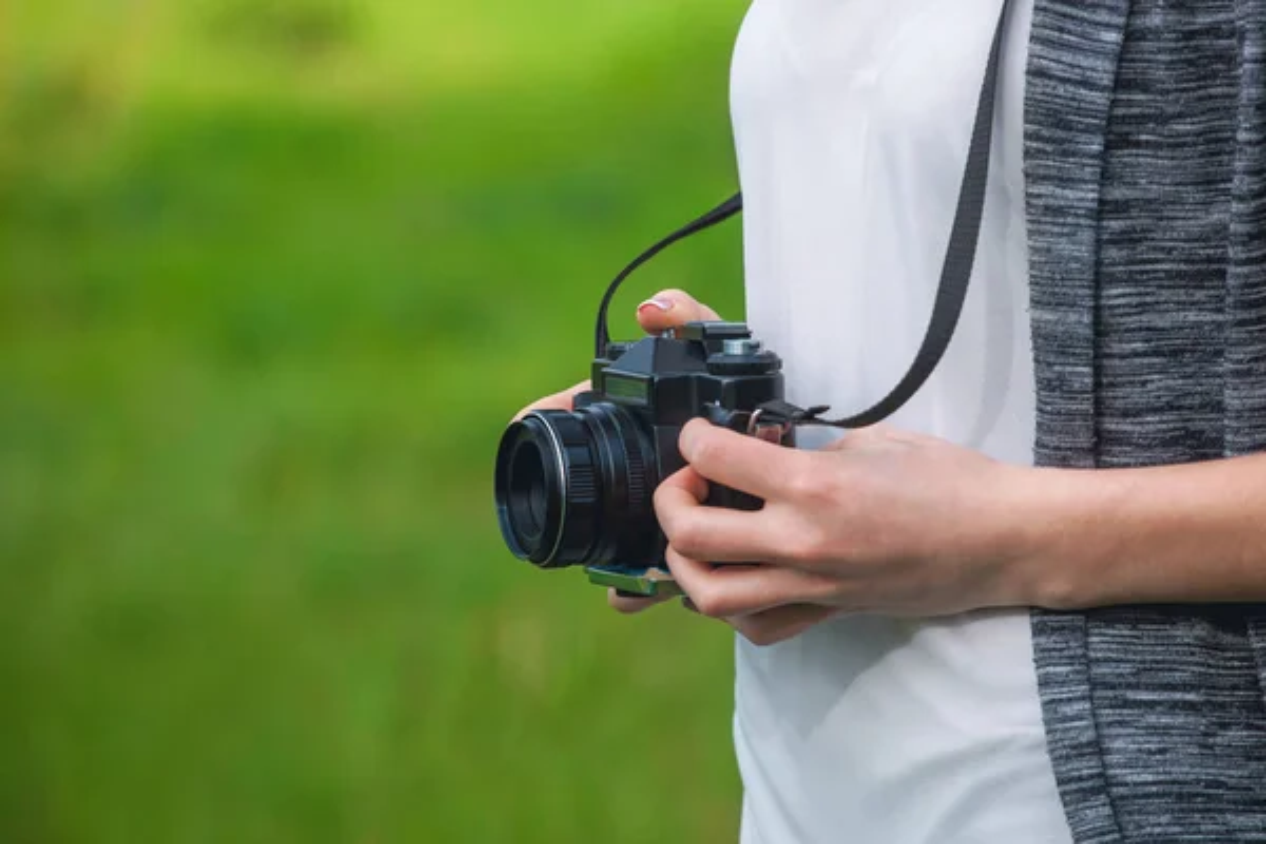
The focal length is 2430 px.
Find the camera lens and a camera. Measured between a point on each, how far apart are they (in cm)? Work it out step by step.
Camera lens: pixel (577, 488), depth ≈ 90.3 cm
Camera: pixel (629, 448), depth ≈ 91.2 cm
Difference in the image plane ≈ 2.5 cm
Depth difference = 91.2 - 90.3 = 0.9 cm
Total distance = √(difference in the image plane² + depth difference²) = √(2.5² + 0.9²) = 2.7 cm
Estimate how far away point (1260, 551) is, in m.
0.766
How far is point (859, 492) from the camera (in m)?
0.787
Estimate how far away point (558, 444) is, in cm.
91.3
